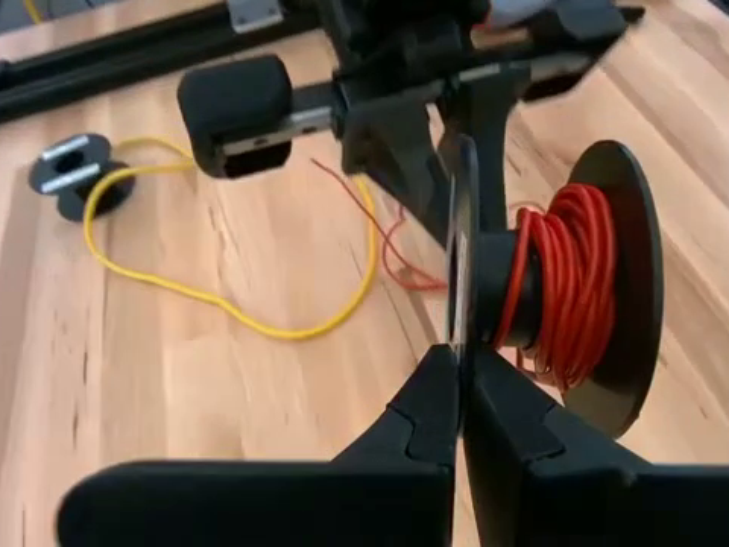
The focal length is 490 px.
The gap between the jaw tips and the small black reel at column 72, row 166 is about 41.8 centimeters.
